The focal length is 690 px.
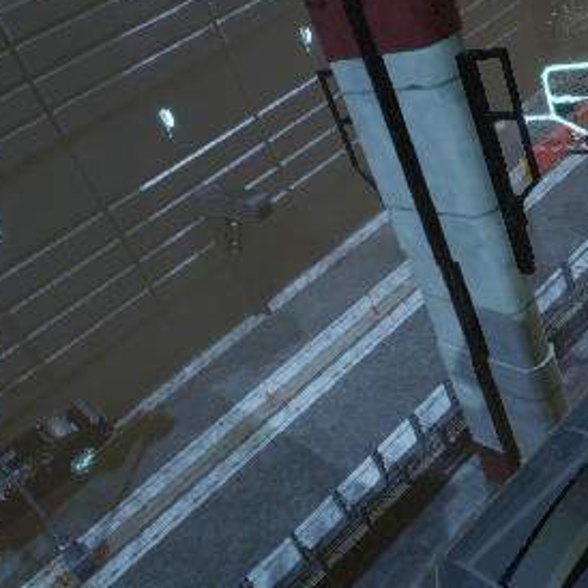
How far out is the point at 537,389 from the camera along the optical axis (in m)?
11.4

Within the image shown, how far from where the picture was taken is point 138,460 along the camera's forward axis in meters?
19.6

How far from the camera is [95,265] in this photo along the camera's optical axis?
20.3 meters

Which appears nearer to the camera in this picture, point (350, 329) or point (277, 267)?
point (350, 329)

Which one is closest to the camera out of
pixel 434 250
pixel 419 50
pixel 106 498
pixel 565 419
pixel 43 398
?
pixel 419 50

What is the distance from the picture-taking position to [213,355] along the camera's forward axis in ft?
74.8

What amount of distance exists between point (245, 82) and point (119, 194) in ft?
18.5

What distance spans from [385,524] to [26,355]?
11408 mm

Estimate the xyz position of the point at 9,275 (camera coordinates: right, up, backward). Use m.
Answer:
(-7.93, 0.55, -18.89)

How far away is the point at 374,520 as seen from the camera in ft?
45.1

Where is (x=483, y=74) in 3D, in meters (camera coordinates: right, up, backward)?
(7.97, 9.33, -28.73)

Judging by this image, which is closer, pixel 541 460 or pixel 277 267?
pixel 541 460

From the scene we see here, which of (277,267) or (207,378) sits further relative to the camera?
(277,267)

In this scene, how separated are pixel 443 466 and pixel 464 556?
1.95 meters

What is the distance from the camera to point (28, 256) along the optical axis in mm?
19323

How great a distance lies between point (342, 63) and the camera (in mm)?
9913

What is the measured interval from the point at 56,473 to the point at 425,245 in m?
12.5

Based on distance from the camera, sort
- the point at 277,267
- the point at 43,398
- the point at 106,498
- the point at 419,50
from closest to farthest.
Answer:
the point at 419,50 < the point at 106,498 < the point at 43,398 < the point at 277,267

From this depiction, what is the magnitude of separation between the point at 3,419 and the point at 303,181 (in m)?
12.3

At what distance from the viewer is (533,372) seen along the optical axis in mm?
11194

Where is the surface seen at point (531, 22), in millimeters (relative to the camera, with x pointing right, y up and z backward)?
(10259, 11850, -29545)

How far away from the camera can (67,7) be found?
18335 millimetres

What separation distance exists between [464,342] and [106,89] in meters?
13.0
